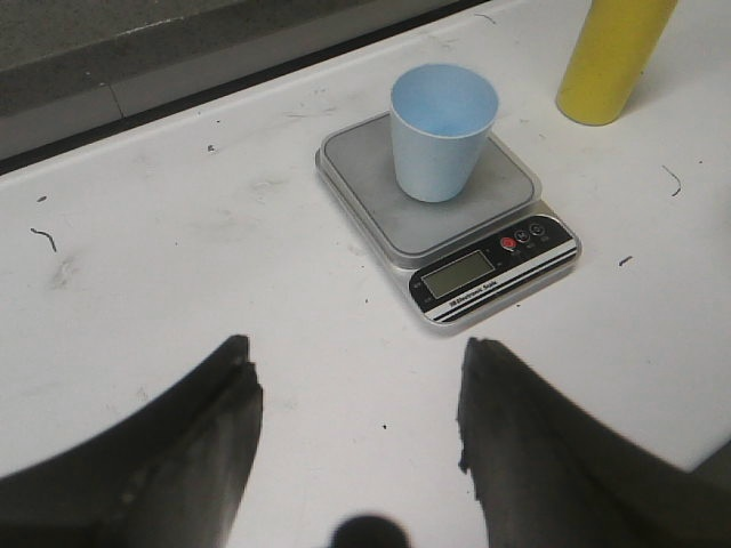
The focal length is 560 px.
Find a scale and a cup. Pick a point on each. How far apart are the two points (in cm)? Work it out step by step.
Scale: at (465, 256), depth: about 42.9 cm
Cup: at (442, 103), depth: about 42.1 cm
Difference in the image plane: about 11.7 cm
Depth difference = 42.9 - 42.1 = 0.8 cm
Distance = sqrt(difference in the image plane^2 + depth difference^2) = sqrt(11.7^2 + 0.8^2) = 11.7 cm
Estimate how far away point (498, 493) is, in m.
0.099
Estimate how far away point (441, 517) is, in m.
0.344
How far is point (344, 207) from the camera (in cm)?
46.0
